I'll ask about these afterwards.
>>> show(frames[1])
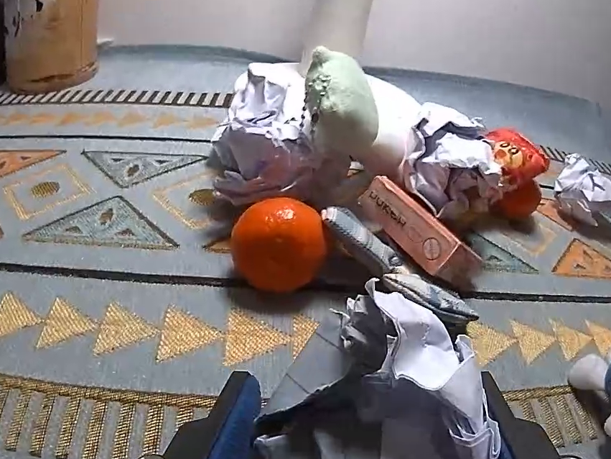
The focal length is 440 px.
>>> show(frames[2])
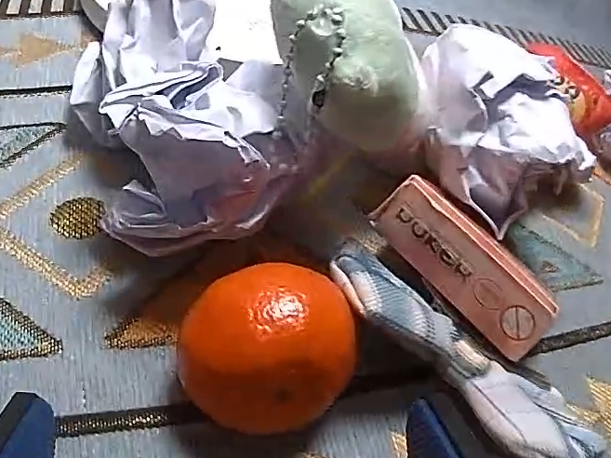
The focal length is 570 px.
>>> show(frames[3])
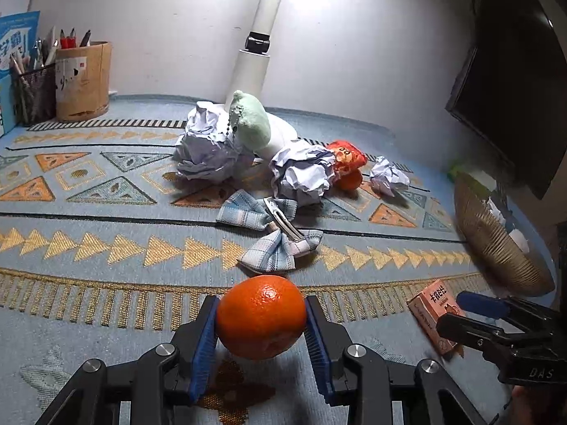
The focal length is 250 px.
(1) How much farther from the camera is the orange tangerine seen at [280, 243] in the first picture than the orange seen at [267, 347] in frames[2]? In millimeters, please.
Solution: 58 millimetres
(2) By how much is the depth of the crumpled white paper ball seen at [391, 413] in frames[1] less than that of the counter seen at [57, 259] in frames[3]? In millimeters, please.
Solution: 46 millimetres
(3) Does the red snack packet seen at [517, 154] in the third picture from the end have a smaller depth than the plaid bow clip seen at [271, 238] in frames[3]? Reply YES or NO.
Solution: NO
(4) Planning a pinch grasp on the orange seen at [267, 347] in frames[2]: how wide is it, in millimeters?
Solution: approximately 39 millimetres
